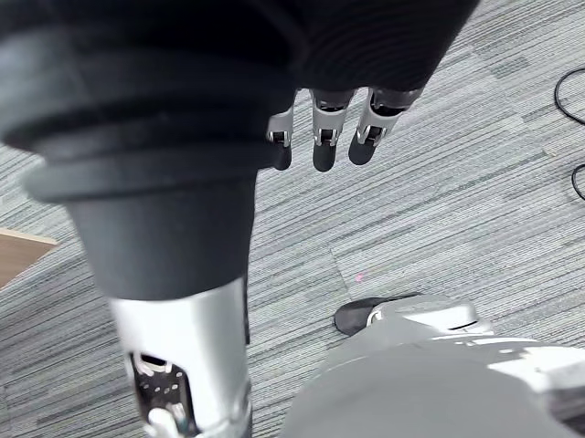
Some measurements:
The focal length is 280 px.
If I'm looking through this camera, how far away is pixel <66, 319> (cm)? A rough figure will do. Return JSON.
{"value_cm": 74}
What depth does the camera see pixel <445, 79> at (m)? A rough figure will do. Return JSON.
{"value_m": 0.62}
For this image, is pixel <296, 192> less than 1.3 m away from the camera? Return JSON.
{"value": true}
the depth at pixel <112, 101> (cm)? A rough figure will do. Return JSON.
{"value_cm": 5}
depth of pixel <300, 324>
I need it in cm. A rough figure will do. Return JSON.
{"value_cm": 59}
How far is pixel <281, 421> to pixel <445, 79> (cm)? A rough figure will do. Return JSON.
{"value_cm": 82}
